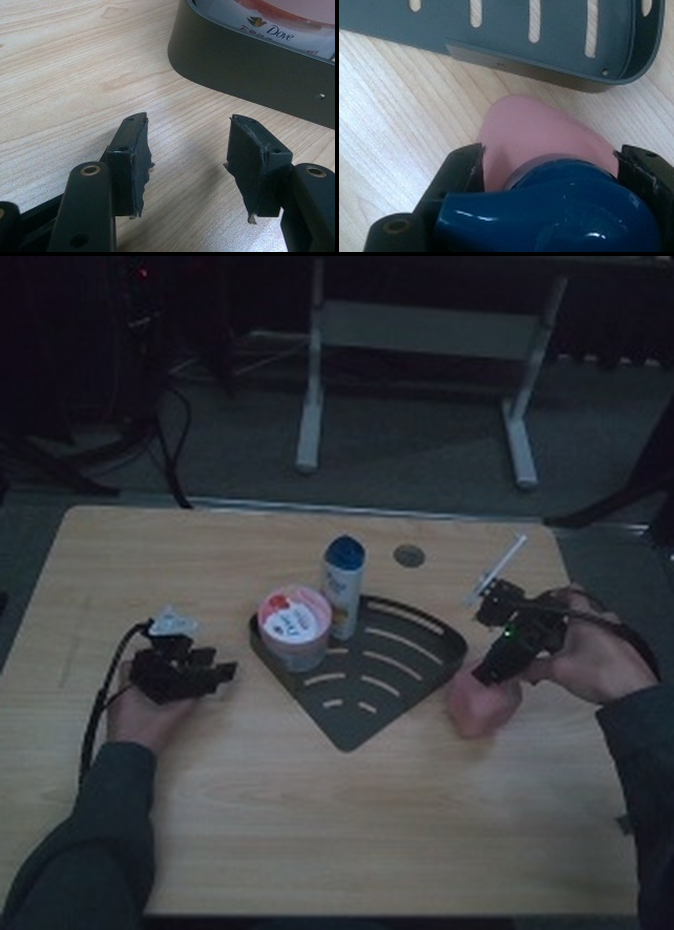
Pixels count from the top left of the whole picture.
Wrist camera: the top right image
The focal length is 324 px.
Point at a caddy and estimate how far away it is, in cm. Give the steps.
Location: (501, 22)
Endpoints: (365, 34), (661, 34)
Size in the image = 661 - 365 = 296 px
Physical size ~ 18.7 cm
Depth = focal length * physical size / size in the image = 324 * 18.7 / 296 = 20.5 cm
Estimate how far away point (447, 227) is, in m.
0.073
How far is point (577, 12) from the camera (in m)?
0.224
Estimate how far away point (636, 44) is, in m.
0.220
